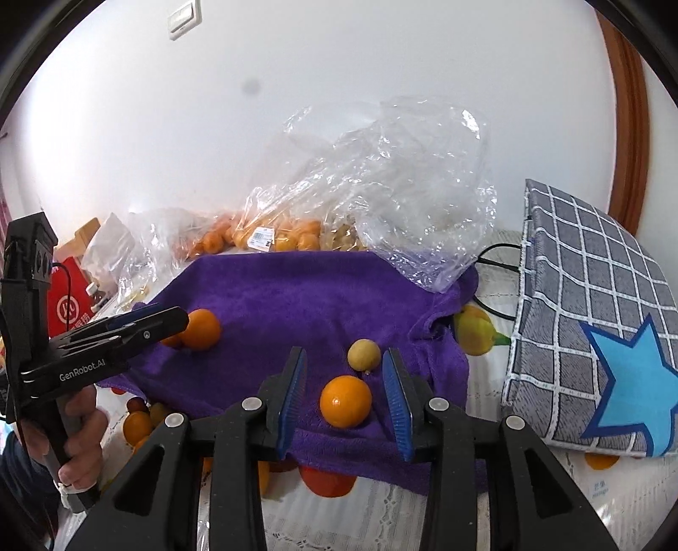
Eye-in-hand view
From where this photo was taken, how far away is pixel 123,354, in millimeters? Reply in plain English. Maybe 103 mm.
What's the distance to pixel 395,250 from the camera position, in millimeters? Reply in plain English. 262 mm, roughly.
Need depth of pixel 436,384 from the camera. (Unit: millimeters) Reply in plain English. It's 159 mm away.
Quick one: depth of pixel 527,98, in millimeters? Reply in plain English. It's 244 mm away.
What's the z-distance of pixel 264,482 from the camera, in millimeters? Reply in plain English. The depth is 120 mm.
If you measured straight from pixel 395,250 to pixel 123,354 with a ruler, what would you get, in millimeters? Reply in plain English. Around 249 mm, point to point.
Which sits closer to the camera, pixel 314,439 or pixel 164,193, in this frame? Reply in plain English. Pixel 314,439 sits closer.
